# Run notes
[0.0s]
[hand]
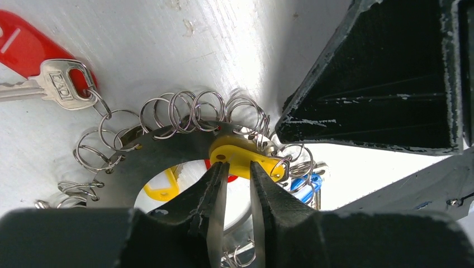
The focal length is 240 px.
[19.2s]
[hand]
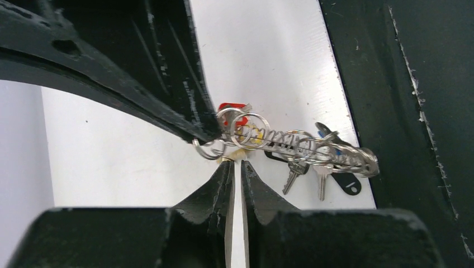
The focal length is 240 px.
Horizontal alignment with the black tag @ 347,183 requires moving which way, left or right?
right
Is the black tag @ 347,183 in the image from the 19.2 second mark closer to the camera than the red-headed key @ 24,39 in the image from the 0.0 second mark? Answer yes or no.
No
